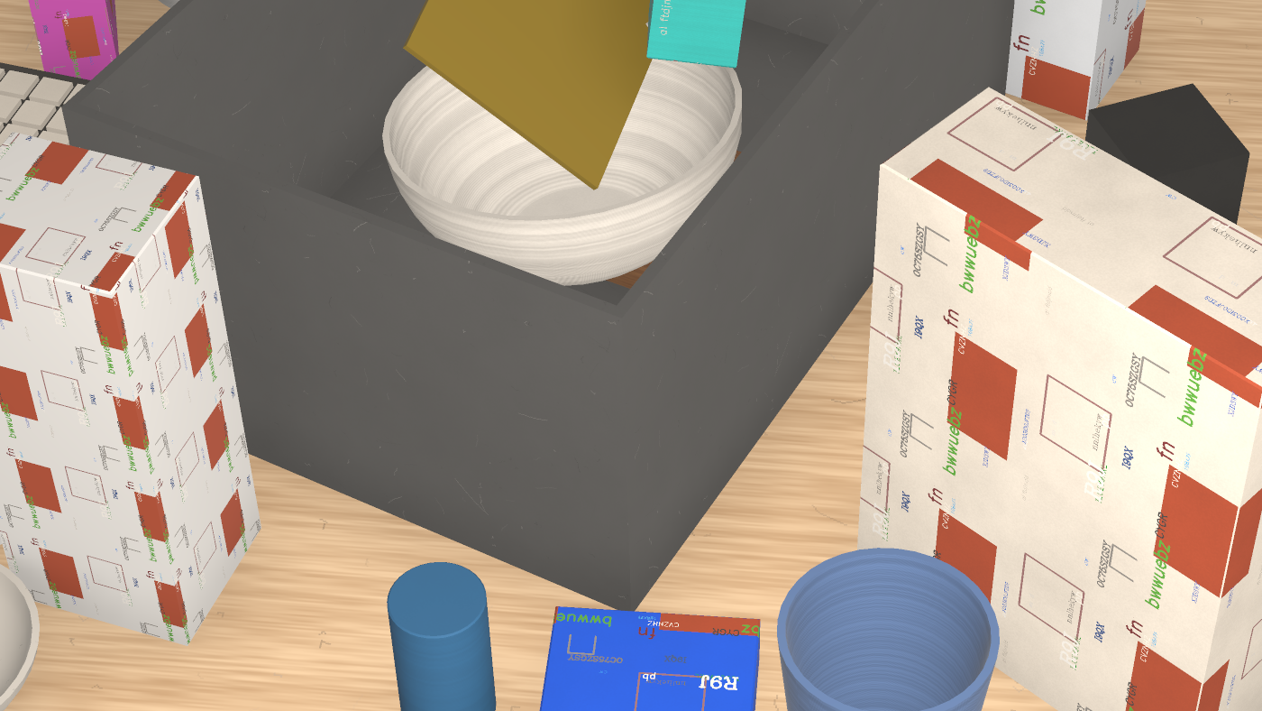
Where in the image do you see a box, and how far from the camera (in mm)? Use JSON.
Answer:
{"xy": [116, 392], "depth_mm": 988}

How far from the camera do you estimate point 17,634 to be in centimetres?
107.8

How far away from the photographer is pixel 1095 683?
1.026m

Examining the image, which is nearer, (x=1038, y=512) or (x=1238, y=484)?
(x=1238, y=484)

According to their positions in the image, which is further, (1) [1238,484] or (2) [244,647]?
(2) [244,647]

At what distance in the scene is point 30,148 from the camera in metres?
1.007

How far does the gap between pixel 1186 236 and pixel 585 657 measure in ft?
0.962

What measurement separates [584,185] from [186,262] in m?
0.253

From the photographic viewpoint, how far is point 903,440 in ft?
3.394

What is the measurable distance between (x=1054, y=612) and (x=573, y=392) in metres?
0.203

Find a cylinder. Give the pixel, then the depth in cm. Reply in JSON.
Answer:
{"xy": [441, 640], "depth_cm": 100.5}

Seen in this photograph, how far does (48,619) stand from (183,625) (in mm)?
64

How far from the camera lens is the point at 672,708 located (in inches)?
40.50

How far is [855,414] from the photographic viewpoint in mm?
1175

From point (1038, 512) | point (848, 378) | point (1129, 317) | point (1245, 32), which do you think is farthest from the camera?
point (1245, 32)

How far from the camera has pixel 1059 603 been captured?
101.6 centimetres

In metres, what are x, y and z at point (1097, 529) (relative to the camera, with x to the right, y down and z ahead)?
(0.171, 0.064, 0.974)

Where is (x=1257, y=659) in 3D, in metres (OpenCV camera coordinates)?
(0.238, 0.115, 1.010)

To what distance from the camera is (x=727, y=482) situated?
3.765 feet
